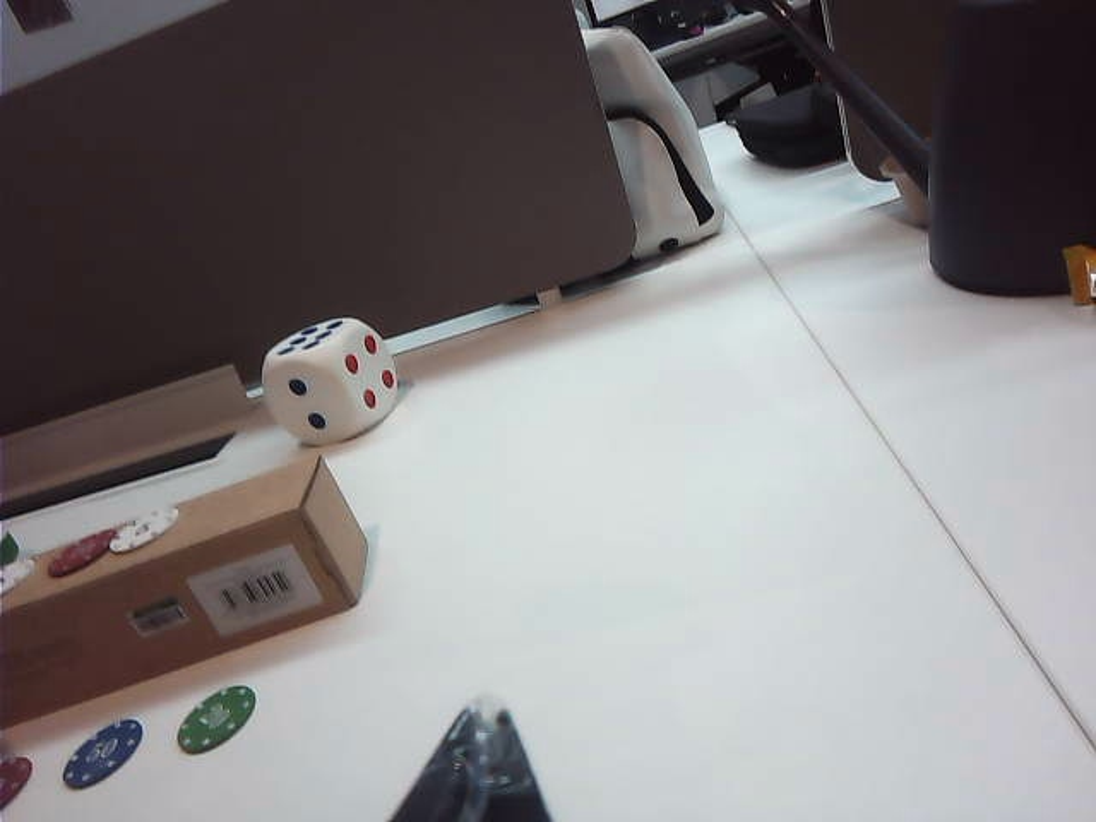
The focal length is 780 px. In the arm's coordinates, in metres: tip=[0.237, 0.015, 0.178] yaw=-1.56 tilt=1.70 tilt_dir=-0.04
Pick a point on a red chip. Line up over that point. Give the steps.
Red chip: at (77, 555)
Spot straight below the gripper: below the image
Error right in the image ≈ -0.305 m
Error up in the image ≈ 0.287 m
Image right, in the arm's axes = (cos(yaw), sin(yaw)) = (cos(-1.56), sin(-1.56)) = (0.011, -1.000)
Image up, in the arm's axes = (-sin(yaw), cos(yaw)) = (1.000, 0.011)
Move = error right · image right + error up · image up = -0.305 · (0.011, -1.000) + 0.287 · (1.000, 0.011) = (0.284, 0.308) m
Target = tip + move = (0.237, 0.015) + (0.284, 0.308) = (0.521, 0.323) m
Distance to move = √(0.284² + 0.308²) = 0.419 m
Lined up before moving (within 0.02 m)? 0.419 ≥ 0.02, so no
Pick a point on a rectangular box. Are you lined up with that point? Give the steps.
Rectangular box: at (261, 557)
Spot straight below the gripper: below the image
Error right in the image ≈ -0.195 m
Error up in the image ≈ 0.267 m
Image right, in the arm's axes = (cos(yaw), sin(yaw)) = (cos(-1.56), sin(-1.56)) = (0.011, -1.000)
Image up, in the arm's axes = (-sin(yaw), cos(yaw)) = (1.000, 0.011)
Move = error right · image right + error up · image up = -0.195 · (0.011, -1.000) + 0.267 · (1.000, 0.011) = (0.265, 0.198) m
Target = tip + move = (0.237, 0.015) + (0.265, 0.198) = (0.502, 0.213) m
Distance to move = √(0.265² + 0.198²) = 0.331 m
Lined up (within 0.02 m)? 0.331 ≥ 0.02, so no
